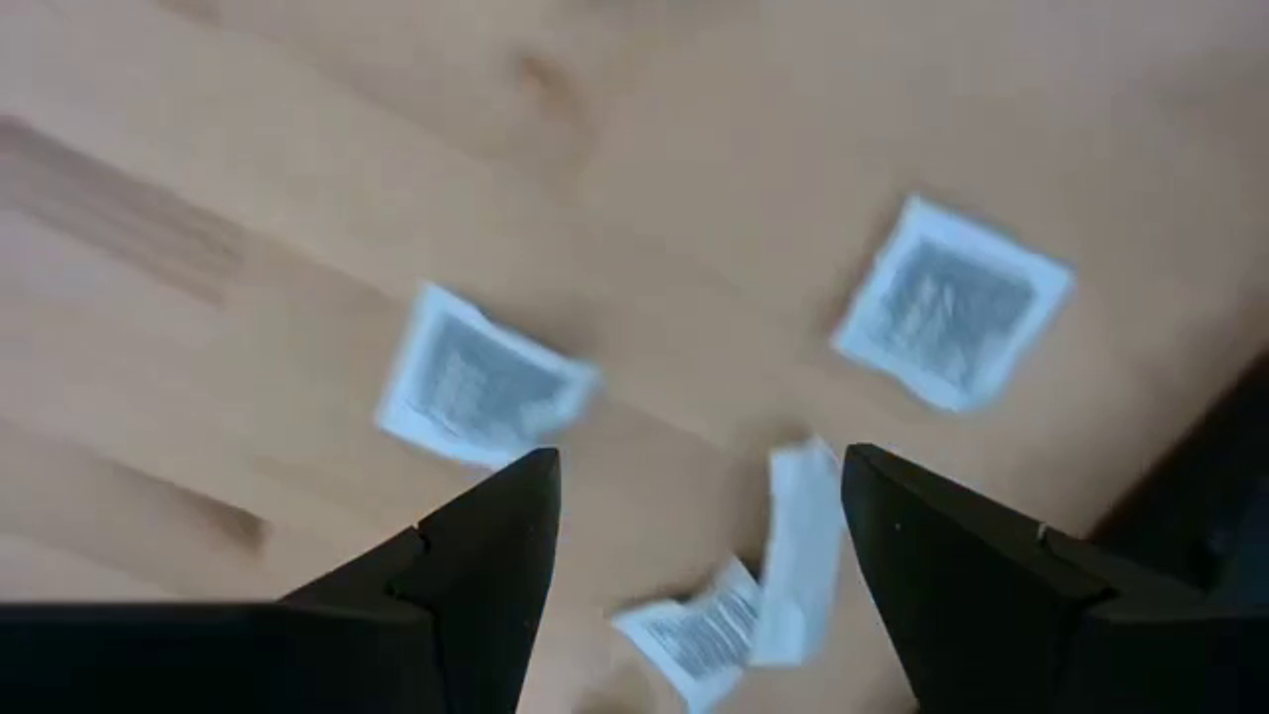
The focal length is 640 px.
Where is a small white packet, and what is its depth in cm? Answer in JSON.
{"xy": [486, 393], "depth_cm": 19.4}
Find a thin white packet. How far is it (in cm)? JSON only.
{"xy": [694, 635], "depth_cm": 24.1}
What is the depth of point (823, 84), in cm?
16.3
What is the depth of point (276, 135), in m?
0.173
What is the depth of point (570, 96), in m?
0.164
